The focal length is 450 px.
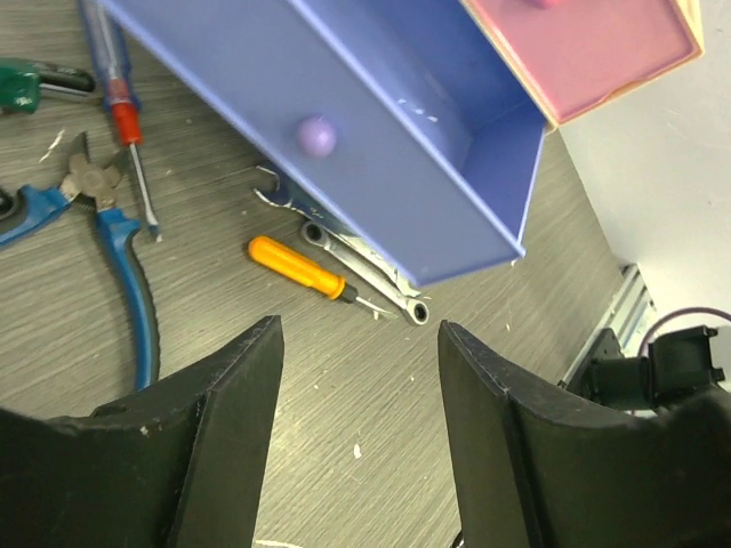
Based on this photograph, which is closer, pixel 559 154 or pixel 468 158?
pixel 468 158

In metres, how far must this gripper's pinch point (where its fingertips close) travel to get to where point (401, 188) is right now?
0.09

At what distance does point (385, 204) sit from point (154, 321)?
0.14 meters

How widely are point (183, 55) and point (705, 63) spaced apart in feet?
2.30

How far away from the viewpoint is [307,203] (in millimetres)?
341

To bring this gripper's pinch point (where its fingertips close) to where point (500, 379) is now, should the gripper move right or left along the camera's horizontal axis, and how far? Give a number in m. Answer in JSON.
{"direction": "right", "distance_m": 0.030}

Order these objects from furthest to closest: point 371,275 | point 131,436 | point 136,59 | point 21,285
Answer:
point 371,275 → point 136,59 → point 21,285 → point 131,436

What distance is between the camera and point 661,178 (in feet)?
2.26

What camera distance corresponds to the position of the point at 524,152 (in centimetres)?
28.2

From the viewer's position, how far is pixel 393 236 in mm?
243

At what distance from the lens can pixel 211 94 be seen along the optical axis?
0.676ft

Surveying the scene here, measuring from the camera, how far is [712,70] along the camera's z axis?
600mm

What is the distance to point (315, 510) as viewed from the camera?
29.1 cm

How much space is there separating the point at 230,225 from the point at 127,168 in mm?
71

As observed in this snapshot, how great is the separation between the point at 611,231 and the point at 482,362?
0.78 meters

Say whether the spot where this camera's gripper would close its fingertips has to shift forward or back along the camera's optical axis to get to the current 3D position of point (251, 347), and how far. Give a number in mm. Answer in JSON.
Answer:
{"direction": "back", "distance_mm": 38}

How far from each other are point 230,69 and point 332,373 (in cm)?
21.1

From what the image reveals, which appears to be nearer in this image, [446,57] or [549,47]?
[549,47]

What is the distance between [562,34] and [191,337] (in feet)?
0.90

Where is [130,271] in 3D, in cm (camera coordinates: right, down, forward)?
(-12.5, -0.3, 23.8)

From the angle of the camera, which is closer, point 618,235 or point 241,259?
point 241,259

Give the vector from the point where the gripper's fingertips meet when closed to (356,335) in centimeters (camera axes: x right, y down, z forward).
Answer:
(-0.5, 2.9, 19.9)

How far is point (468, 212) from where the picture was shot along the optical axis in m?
0.22

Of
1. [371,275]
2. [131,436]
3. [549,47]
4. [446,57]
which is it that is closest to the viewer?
[131,436]

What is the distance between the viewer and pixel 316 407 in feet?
1.02

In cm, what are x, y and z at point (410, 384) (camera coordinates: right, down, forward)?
(3.7, 8.9, 37.1)

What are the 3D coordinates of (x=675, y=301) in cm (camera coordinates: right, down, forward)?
(52.9, 4.4, 75.7)
